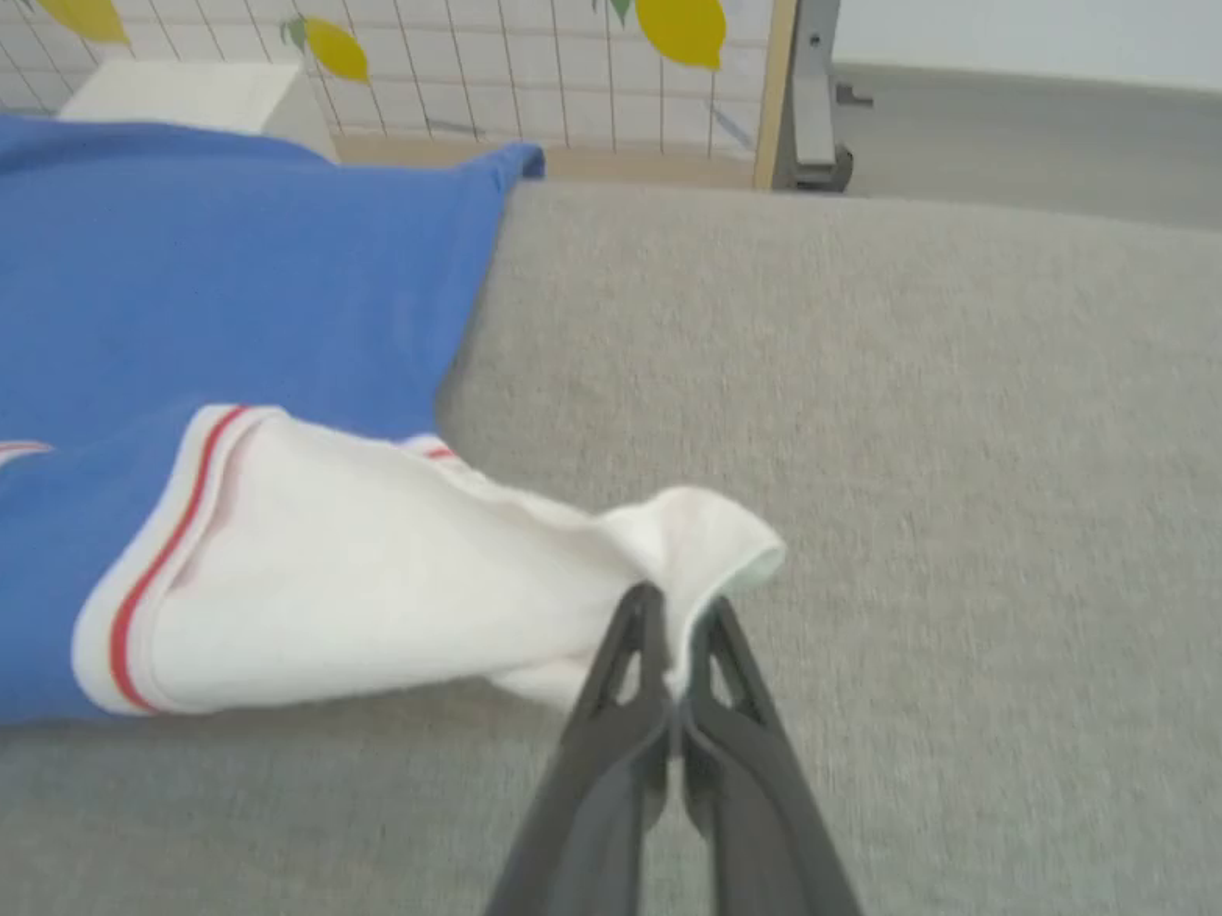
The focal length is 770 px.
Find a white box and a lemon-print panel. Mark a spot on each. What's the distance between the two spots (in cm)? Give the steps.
White box: at (181, 91), depth: about 73.2 cm
Lemon-print panel: at (429, 38), depth: about 72.0 cm
Gap across the image: about 25.1 cm
Depth gap = 73.2 - 72.0 = 1.2 cm
Straight-line distance = sqrt(gap across the image^2 + depth gap^2) = sqrt(25.1^2 + 1.2^2) = 25.1 cm
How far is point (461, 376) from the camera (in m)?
0.252
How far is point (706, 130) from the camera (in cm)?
77.1
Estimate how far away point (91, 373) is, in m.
0.243
